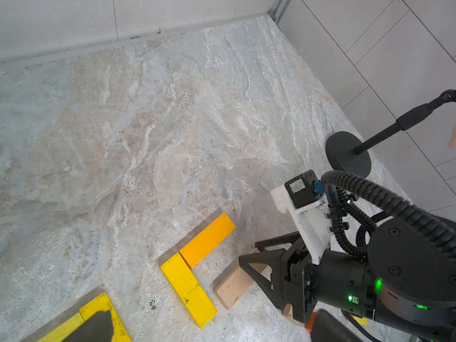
<question>Test item: indicate whether the yellow block at pixel <181, 279> is located left or right of the gripper.</question>
<answer>Left</answer>
<question>How much reach is still needed along the approach axis to get level with the yellow block at pixel <181, 279>, in millimeters?</question>
<answer>136 mm</answer>
